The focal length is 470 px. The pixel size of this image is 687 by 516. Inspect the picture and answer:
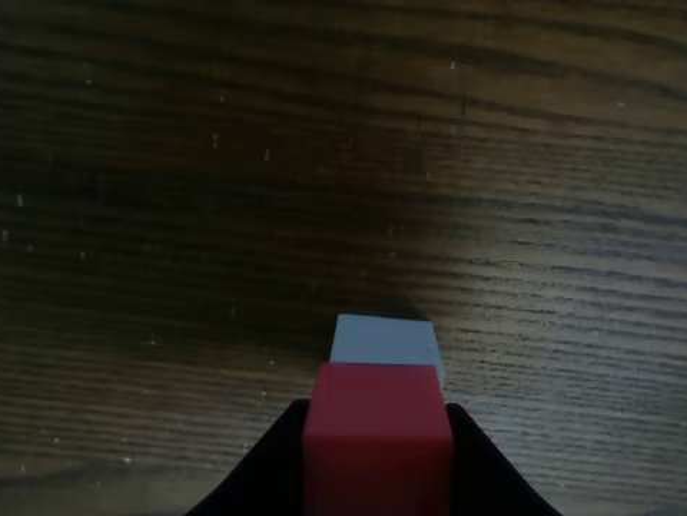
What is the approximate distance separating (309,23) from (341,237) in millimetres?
51

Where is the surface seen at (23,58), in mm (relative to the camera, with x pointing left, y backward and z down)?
(76, -115, -48)

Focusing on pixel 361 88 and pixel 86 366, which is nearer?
pixel 361 88

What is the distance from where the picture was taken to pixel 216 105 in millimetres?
114

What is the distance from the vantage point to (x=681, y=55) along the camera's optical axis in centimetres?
10.4

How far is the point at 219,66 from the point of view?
11.2 cm

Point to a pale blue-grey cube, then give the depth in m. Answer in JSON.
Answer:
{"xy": [387, 341], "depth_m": 0.113}

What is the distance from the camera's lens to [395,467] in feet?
0.26

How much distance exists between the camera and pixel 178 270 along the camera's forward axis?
0.414ft

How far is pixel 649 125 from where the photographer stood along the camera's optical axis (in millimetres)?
109

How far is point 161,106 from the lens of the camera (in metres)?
0.12

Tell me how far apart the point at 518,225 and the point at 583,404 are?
2.26 inches

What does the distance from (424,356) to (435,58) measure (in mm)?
70

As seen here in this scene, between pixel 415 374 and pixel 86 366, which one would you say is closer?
pixel 415 374

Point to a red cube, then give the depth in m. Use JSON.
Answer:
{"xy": [374, 447], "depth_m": 0.077}

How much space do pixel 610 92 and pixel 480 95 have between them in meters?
0.03

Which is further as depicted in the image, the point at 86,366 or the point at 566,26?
the point at 86,366

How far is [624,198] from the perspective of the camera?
0.11m

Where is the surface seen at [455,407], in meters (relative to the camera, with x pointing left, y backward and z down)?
(-0.022, -0.091, 0.030)
